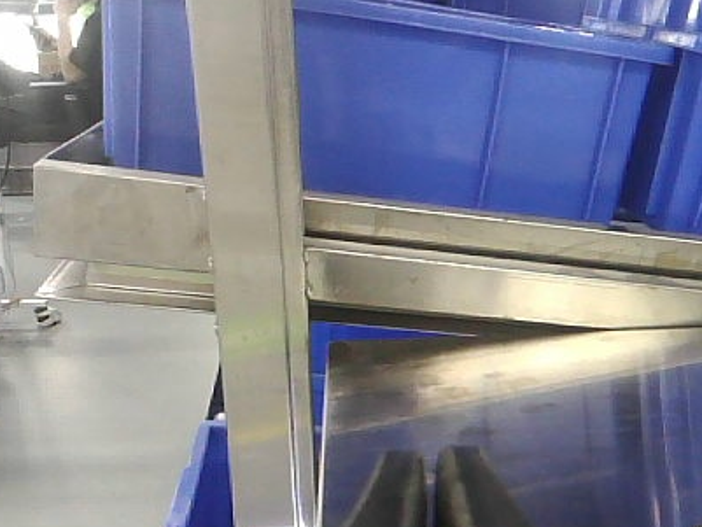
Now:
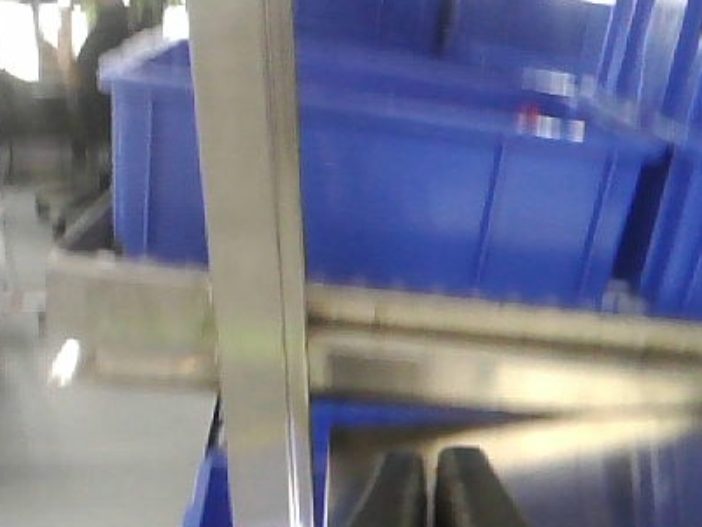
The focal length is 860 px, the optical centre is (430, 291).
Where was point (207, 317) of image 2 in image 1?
[200, 227]
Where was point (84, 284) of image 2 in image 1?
[73, 191]
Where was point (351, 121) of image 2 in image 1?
[347, 30]
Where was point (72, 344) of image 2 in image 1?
[61, 258]
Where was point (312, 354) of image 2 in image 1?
[310, 261]
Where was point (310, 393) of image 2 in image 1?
[308, 303]
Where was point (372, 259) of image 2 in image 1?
[371, 181]
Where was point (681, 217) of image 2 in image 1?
[690, 130]
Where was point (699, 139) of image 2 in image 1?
out of view
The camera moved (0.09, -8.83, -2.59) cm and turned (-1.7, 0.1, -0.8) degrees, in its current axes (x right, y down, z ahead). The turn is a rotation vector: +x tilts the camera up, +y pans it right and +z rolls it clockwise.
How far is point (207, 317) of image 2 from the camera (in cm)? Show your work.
Same point in image 1: (200, 227)
Lens distortion: small
With the camera's turn undone = (200, 227) rotated by (1.7, -0.1, 0.8) degrees = (199, 198)
Shift in y = 198 - 317 = -119 px
Pixels from centre = 198 - 291 = -93 px
Depth = (focal length * move down - pixels from centre * move ahead) / shift = (860 * (-8.83) - (-93) * (-2.59)) / (-119) = (-7593.8 - 240.87) / (-119) = -7834.67 / (-119) = 65.8 cm
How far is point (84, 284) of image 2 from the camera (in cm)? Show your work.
Same point in image 1: (73, 191)
Lens distortion: small
With the camera's turn undone = (73, 191) rotated by (1.7, -0.1, 0.8) degrees = (71, 160)
Shift in y = 160 - 284 = -124 px
Pixels from centre = 160 - 291 = -131 px
Depth = (focal length * move down - pixels from centre * move ahead) / shift = (860 * (-8.83) - (-131) * (-2.59)) / (-124) = (-7593.8 - 339.29) / (-124) = -7933.09 / (-124) = 64.0 cm
